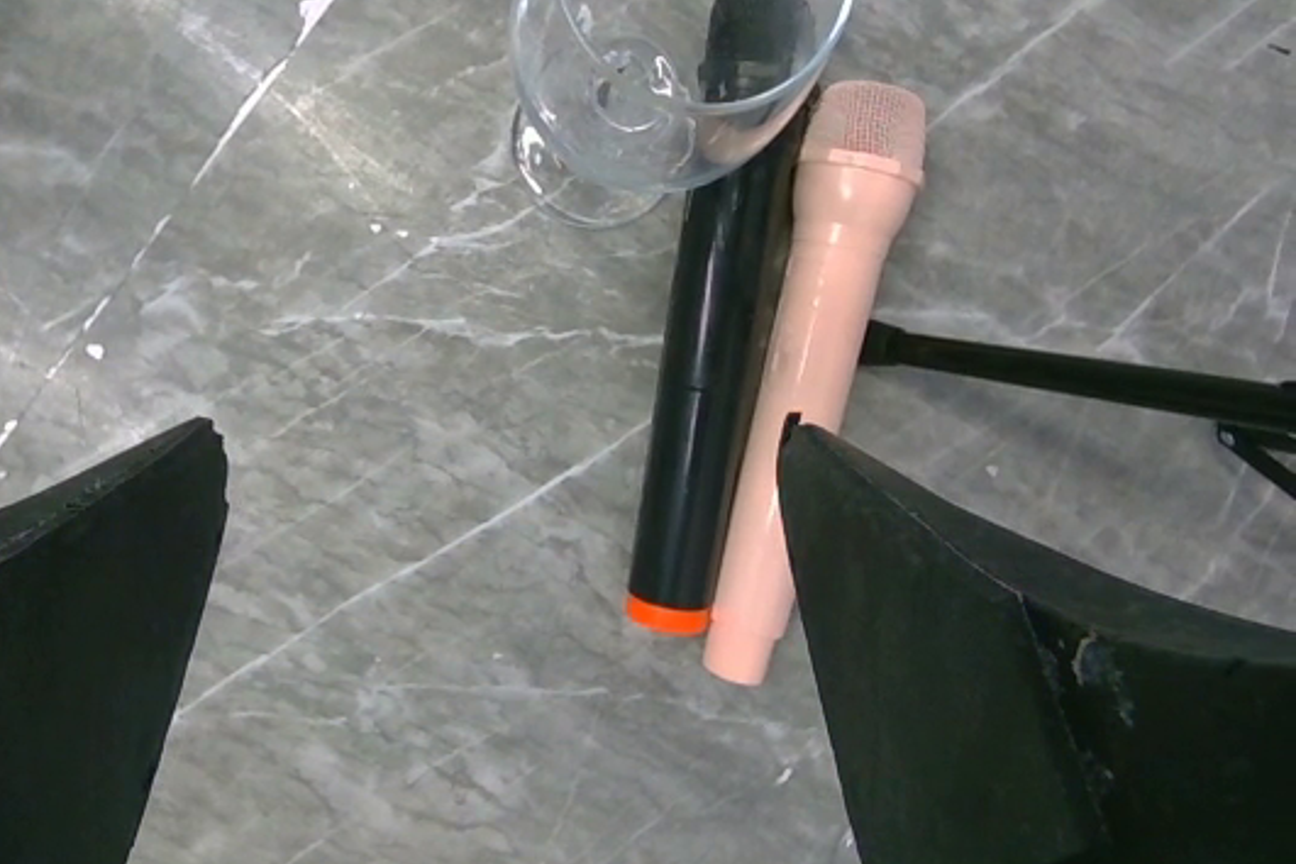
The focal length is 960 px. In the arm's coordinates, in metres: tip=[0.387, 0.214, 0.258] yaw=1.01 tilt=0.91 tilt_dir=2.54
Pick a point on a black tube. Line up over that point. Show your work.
Black tube: pixel (1206, 396)
Where the gripper would land: (500, 389)
Error right in the image: about 0.201 m
Error up in the image: about 0.001 m
Image right, in the arm's axes = (cos(yaw), sin(yaw)) = (cos(1.01), sin(1.01)) = (0.532, 0.847)
Image up, in the arm's axes = (-sin(yaw), cos(yaw)) = (-0.847, 0.532)
Move = error right * image right + error up * image up = 0.201 * (0.532, 0.847) + 0.001 * (-0.847, 0.532) = (0.106, 0.171) m
Goal = tip + move = (0.387, 0.214) + (0.106, 0.171) = (0.493, 0.385) m
Length of the move = sqrt(0.106^2 + 0.171^2) = 0.201 m
Lined up before moving (within 0.02 m)? 0.201 >= 0.02, so no
